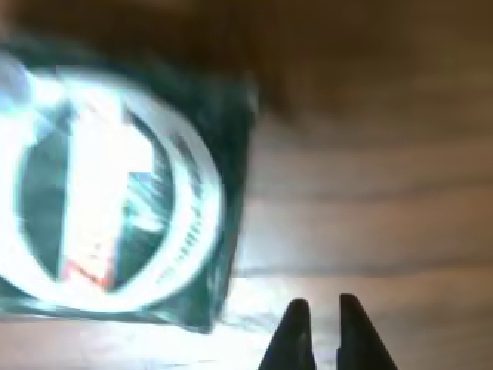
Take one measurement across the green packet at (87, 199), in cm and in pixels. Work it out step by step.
Actual size ~ 6.1 cm
Opposite edges: (76, 317), (102, 57)
Apparent size = sqrt((102 - 76)**2 + (317 - 57)**2) = 261 px
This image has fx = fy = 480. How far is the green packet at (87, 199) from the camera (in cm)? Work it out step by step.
Depth = focal length * actual size / apparent size = 480 * 6.1 / 261 = 11.2 cm
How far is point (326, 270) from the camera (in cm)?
14.9
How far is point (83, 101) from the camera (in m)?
0.099
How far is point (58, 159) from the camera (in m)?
0.102
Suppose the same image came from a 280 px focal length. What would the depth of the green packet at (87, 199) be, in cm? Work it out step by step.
Depth = focal length * actual size / apparent size = 280 * 6.1 / 261 = 6.5 cm
